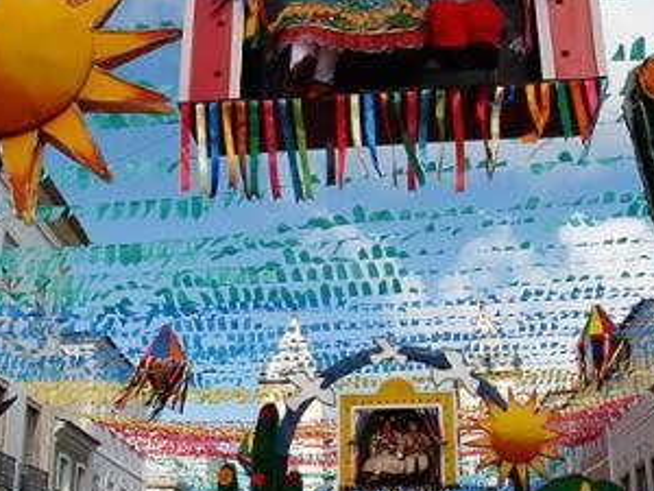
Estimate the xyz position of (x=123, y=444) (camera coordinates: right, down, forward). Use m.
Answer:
(-7.24, 7.05, 34.97)

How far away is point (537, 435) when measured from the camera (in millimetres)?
18054

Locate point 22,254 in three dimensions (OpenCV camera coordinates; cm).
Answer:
(-603, 18, 1970)

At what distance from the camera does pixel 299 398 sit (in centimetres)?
1770

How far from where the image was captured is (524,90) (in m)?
5.10

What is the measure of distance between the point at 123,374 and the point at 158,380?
11036 millimetres

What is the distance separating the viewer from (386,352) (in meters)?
18.7

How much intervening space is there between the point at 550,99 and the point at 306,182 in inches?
52.1

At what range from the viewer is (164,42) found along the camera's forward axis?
16.4 ft

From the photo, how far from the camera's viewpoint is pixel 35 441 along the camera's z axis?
87.6 feet

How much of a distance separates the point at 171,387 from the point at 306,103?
16029 millimetres

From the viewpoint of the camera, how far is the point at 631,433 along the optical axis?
100ft

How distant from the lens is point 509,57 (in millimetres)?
5469

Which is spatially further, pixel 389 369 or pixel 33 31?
pixel 389 369

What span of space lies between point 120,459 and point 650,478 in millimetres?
18005

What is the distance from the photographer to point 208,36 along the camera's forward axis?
5449mm

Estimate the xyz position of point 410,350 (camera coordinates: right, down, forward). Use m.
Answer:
(1.59, 2.00, 18.84)

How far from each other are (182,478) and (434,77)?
40127 millimetres

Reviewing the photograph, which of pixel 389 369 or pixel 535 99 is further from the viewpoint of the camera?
pixel 389 369

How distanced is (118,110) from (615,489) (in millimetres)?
13410
